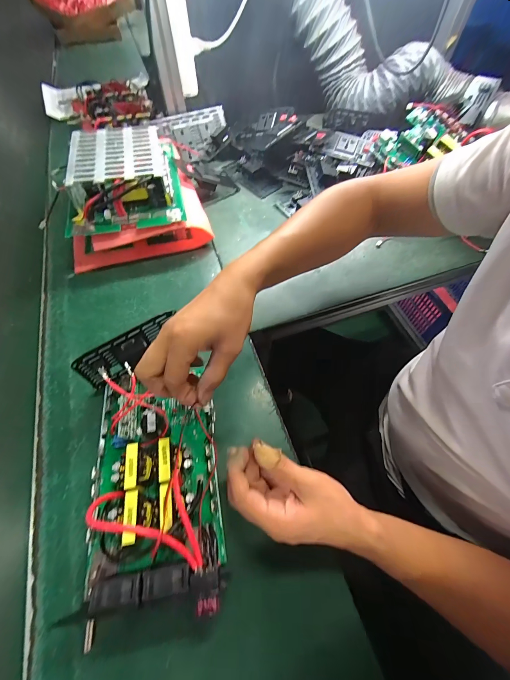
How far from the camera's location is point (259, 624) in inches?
10.17

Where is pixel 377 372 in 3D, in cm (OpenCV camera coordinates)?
(33.6, 8.8, 75.5)

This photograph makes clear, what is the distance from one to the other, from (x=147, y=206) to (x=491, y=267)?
476 mm

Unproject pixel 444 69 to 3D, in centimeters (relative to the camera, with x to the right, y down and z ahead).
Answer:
(42.0, -59.8, 60.1)

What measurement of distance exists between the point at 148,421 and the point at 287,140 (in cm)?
58.2

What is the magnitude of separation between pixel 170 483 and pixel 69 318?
298 millimetres

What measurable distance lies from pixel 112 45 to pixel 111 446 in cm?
130.4

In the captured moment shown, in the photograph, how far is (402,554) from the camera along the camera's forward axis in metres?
0.256

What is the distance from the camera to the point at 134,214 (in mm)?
450

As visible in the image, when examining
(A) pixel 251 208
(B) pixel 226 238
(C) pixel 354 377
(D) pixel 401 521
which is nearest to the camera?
(D) pixel 401 521

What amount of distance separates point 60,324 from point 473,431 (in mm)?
553

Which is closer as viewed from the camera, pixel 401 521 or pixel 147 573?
pixel 147 573

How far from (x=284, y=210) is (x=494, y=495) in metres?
0.527

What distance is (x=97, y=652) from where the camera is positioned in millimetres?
246

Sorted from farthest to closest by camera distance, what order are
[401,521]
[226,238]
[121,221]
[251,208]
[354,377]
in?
[354,377] > [251,208] > [226,238] > [121,221] > [401,521]

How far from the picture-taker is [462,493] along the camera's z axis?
1.106 ft

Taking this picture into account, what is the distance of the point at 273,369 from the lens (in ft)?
2.504

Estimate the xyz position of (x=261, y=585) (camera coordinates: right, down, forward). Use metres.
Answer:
(0.006, 0.240, 0.273)

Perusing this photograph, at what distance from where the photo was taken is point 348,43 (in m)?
0.585

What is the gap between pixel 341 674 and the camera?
0.239 m

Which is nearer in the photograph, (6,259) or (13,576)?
(13,576)

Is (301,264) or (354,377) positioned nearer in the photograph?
(301,264)

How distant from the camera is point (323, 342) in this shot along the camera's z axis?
29.95 inches
